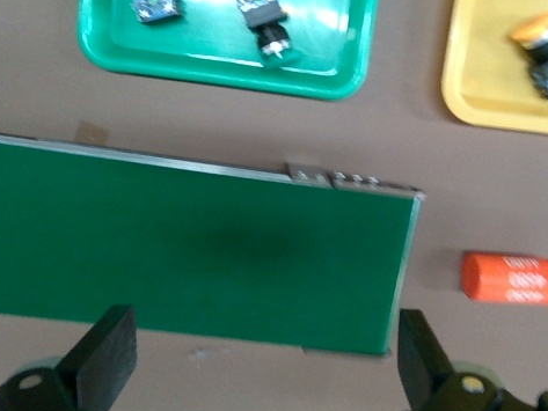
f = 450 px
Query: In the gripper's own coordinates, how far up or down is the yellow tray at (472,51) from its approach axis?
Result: 12.9 cm up
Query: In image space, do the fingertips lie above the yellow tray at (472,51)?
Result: no
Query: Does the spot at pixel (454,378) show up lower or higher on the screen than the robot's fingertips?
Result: lower
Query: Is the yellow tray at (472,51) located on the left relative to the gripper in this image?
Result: no
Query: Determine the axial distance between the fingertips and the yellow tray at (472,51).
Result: 27.7 cm
